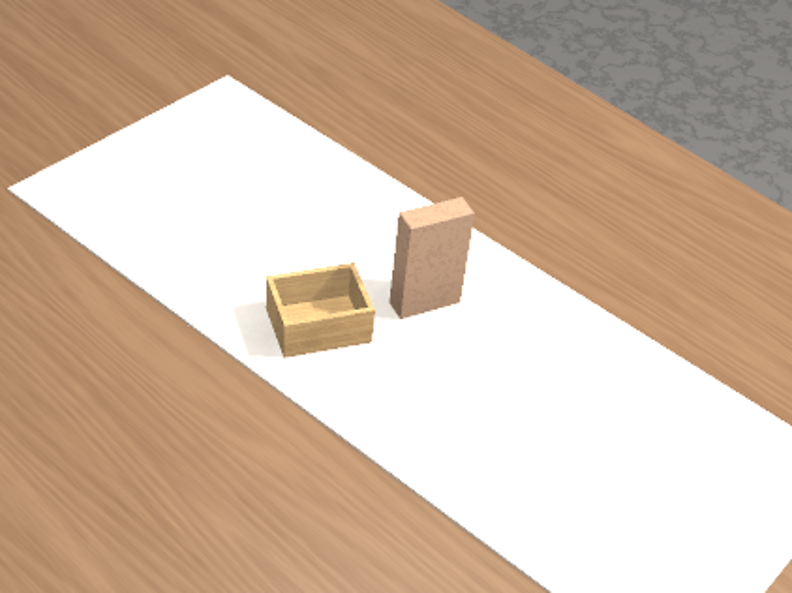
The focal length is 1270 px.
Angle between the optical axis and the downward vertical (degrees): 47°
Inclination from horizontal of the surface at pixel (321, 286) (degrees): 90°
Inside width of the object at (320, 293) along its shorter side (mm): 48 millimetres
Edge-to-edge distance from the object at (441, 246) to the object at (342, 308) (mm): 27 millimetres
